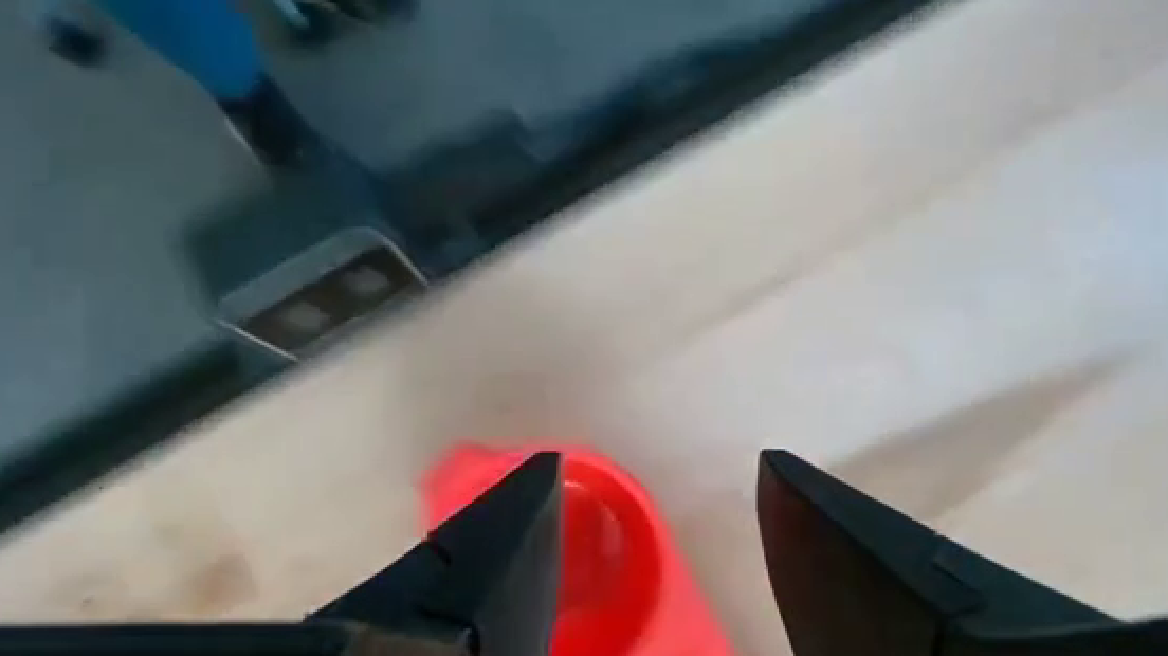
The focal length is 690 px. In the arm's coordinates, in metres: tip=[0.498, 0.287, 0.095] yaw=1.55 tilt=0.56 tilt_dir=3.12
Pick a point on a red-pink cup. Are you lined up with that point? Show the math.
Red-pink cup: pixel (595, 549)
Spot straight below the gripper: (645, 487)
Offset right in the picture ≈ -0.013 m
Offset up in the picture ≈ -0.015 m
Picture right, in the arm's axes = (cos(yaw), sin(yaw)) = (cos(1.55), sin(1.55)) = (0.021, 1.000)
Picture up, in the arm's axes = (-sin(yaw), cos(yaw)) = (-1.000, 0.021)
Move = offset right · picture right + offset up · picture up = -0.013 · (0.021, 1.000) + (-0.015) · (-1.000, 0.021) = (0.015, -0.013) m
New position = tip + move = (0.498, 0.287) + (0.015, -0.013) = (0.513, 0.274) m
Distance to move = √(0.015² + (-0.013)²) = 0.01985 m
Lined up (within 0.02 m)? 0.01985 < 0.02, so yes
